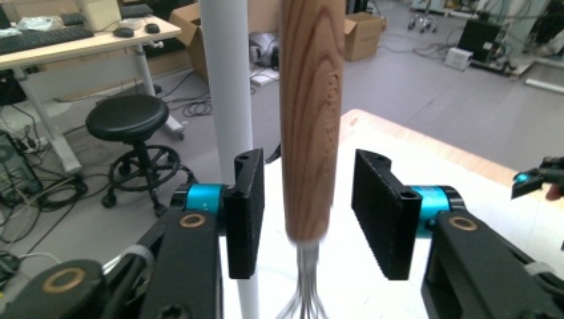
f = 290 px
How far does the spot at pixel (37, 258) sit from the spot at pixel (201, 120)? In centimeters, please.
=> ~113 cm
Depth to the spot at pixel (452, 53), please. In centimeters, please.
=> ~285 cm
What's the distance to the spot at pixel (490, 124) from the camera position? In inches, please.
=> ~81 in
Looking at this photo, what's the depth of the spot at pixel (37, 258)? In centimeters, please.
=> ~113 cm
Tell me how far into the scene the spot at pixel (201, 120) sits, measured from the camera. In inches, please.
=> ~77 in
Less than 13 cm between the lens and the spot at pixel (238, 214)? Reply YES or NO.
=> YES
